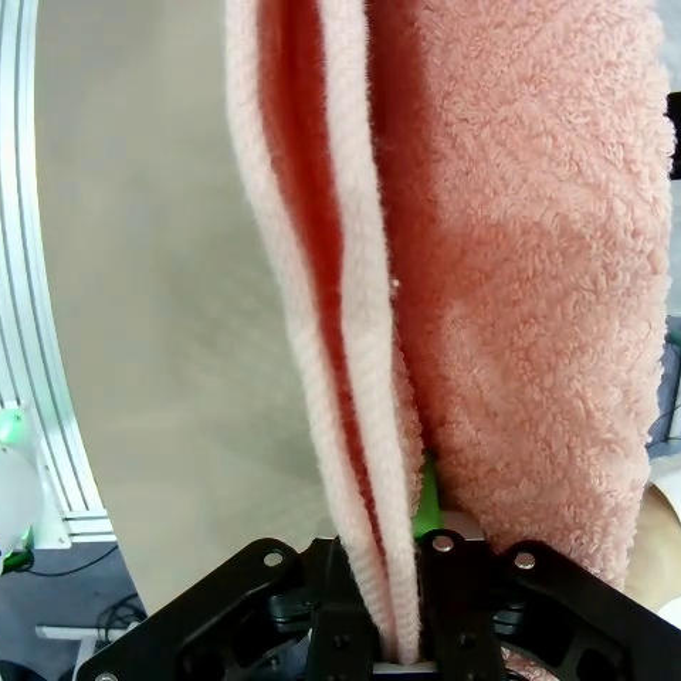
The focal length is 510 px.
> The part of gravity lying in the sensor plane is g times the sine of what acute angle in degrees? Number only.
19
